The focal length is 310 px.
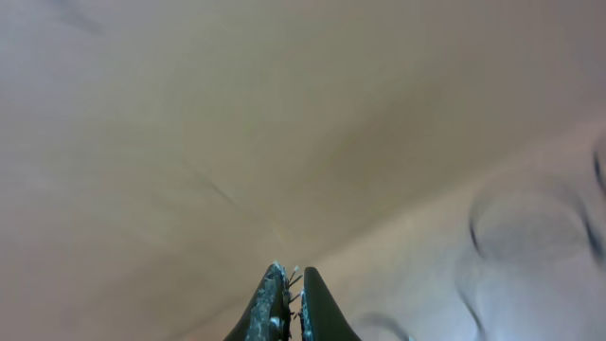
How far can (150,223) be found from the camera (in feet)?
1.481

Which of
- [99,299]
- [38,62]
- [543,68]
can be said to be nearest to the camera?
[38,62]

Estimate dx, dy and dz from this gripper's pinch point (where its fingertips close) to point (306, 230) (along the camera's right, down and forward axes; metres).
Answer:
(0.011, 0.076, 0.459)

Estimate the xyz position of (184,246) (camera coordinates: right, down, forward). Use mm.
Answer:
(-190, 127, 502)

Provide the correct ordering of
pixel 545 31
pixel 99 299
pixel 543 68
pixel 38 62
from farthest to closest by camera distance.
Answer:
pixel 99 299, pixel 543 68, pixel 545 31, pixel 38 62

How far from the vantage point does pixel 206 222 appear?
0.480 m

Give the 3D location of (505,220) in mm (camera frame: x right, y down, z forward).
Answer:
(321, 80, 478)

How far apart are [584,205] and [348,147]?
34.5cm

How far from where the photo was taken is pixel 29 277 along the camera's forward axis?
0.460 metres

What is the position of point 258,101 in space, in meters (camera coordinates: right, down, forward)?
(-0.050, -0.081, 0.369)

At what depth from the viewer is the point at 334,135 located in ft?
1.416

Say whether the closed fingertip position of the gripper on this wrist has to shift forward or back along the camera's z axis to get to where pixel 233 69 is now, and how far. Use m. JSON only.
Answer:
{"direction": "forward", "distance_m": 0.242}

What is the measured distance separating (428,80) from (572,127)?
0.975 feet

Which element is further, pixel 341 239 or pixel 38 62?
pixel 341 239

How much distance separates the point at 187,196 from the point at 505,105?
50.2 centimetres

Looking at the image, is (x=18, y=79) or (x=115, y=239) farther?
(x=115, y=239)

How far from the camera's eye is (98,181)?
38.5 cm

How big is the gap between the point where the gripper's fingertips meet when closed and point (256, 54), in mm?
289

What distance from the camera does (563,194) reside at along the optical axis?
0.455 meters

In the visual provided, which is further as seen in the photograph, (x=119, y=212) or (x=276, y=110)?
(x=119, y=212)

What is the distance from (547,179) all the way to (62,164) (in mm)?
680

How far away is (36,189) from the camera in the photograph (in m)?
0.370

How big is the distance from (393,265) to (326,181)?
0.638ft

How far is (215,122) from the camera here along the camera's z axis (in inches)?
14.69

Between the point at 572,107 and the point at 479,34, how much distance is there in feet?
0.917

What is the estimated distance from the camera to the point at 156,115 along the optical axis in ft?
1.143

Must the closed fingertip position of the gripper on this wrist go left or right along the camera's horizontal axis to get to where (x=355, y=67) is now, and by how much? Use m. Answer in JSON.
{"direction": "right", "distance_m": 0.067}
